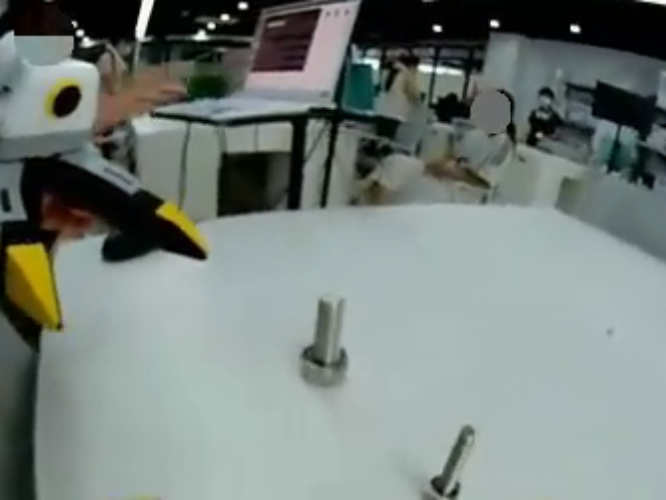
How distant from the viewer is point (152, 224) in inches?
10.24

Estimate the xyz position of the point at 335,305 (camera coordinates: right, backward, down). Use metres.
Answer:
(0.002, -0.290, 0.038)

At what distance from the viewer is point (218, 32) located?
15.210 ft

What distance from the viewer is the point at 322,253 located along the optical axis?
1.806 feet

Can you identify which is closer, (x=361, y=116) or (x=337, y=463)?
(x=337, y=463)

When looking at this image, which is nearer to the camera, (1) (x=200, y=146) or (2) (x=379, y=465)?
(2) (x=379, y=465)

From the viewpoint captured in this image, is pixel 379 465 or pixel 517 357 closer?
pixel 379 465

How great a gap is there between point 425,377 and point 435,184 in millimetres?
2098

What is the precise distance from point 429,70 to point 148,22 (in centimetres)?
350.1

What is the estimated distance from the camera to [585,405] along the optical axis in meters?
0.305

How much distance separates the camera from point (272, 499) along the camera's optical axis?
0.204 metres

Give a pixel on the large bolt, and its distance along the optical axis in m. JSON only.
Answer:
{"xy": [324, 339], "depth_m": 0.298}

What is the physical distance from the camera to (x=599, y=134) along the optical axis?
126.09 inches

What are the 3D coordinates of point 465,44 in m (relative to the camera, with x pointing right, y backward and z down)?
(1.665, -4.825, -2.706)

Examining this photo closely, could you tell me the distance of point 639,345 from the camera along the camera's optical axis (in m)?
0.418

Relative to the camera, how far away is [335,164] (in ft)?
7.791

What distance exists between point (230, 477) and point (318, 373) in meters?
0.107

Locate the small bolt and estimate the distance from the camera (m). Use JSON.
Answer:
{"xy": [449, 477], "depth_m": 0.202}

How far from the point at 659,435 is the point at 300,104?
0.782m
